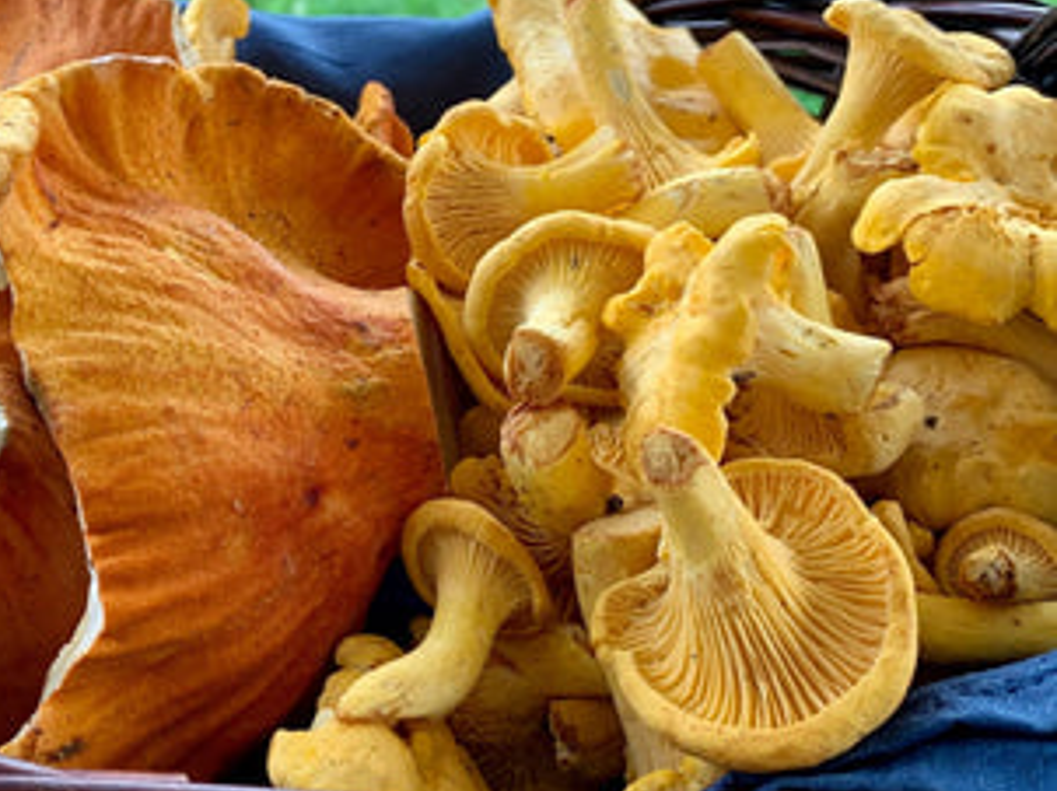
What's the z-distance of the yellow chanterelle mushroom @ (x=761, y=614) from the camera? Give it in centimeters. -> approximately 51.8 cm
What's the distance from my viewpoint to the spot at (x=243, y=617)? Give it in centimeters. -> approximately 58.5 cm
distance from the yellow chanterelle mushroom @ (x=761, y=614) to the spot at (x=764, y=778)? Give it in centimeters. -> approximately 3.0 cm
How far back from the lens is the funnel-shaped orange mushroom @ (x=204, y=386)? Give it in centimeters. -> approximately 59.4 cm
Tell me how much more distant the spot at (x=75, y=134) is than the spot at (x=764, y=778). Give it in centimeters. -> approximately 10.0 cm
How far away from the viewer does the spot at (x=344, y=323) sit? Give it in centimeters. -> approximately 63.1 cm
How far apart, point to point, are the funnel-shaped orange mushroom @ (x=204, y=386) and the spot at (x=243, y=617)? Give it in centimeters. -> approximately 4.9 cm
